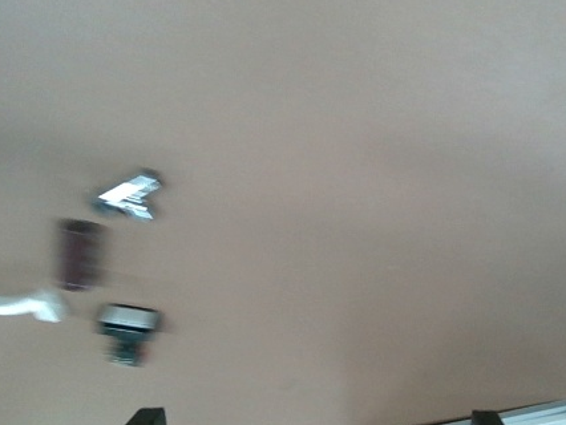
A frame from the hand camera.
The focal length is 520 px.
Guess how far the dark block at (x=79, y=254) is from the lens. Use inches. Somewhere near 18.3 in.
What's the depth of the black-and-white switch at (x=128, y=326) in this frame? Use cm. That's 48.9 cm.
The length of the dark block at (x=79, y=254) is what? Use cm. It measures roughly 6.7 cm.
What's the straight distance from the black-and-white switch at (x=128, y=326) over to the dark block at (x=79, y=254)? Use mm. I get 81 mm.
